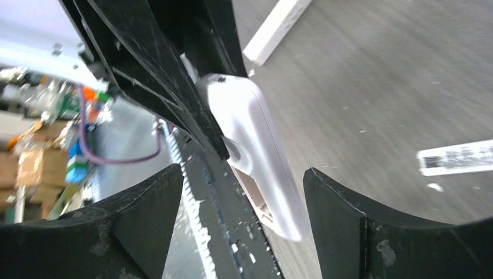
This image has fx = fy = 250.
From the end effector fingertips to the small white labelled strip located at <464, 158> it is 19.7 centimetres.
